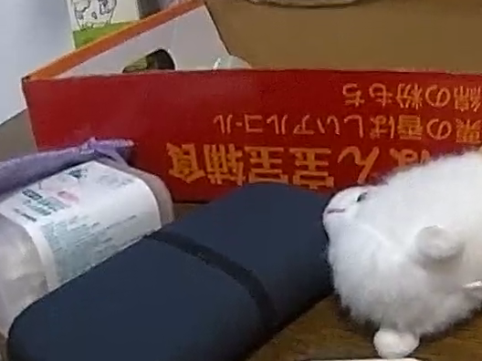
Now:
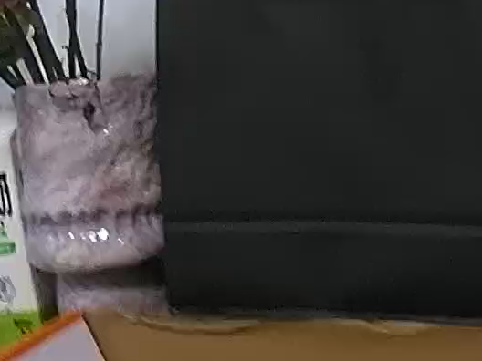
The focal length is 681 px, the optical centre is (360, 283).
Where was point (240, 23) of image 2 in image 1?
out of view
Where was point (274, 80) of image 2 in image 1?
out of view
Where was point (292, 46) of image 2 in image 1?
out of view
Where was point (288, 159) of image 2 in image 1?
out of view
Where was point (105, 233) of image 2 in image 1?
out of view
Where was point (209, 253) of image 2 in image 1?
out of view
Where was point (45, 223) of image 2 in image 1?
out of view
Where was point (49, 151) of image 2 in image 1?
out of view
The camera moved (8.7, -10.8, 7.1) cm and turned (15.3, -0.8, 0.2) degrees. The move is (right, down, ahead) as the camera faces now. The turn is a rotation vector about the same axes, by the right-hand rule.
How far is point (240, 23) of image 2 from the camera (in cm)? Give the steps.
Match in image 1: out of view, so can't triangulate
Depth ≈ 43.4 cm
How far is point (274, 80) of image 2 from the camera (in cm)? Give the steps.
Match in image 1: out of view, so can't triangulate
Depth ≈ 43.8 cm
